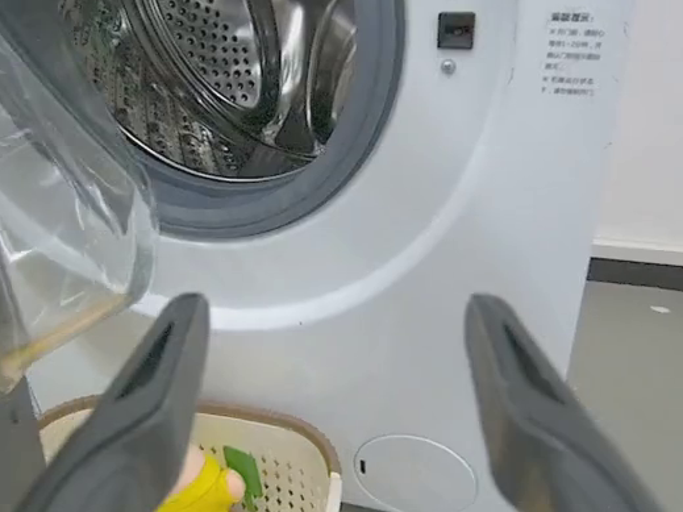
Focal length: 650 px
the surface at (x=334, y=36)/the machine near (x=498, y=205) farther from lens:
surface at (x=334, y=36)
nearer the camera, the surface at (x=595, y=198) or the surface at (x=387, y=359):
surface at (x=595, y=198)
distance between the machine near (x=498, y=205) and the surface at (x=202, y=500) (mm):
347
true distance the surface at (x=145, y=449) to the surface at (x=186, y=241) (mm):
474
